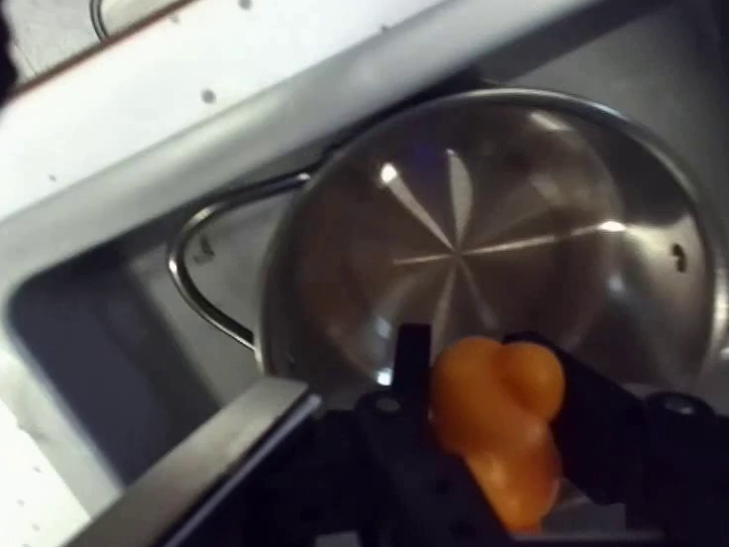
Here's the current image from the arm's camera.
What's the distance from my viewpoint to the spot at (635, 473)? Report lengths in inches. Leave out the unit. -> 4.6
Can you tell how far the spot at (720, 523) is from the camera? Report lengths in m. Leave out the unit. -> 0.087
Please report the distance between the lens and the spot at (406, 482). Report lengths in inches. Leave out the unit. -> 3.8
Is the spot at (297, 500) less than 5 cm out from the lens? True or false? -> False.
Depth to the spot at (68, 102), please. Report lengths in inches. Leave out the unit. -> 6.7
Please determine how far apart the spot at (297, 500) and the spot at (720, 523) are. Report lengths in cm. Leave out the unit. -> 5.7
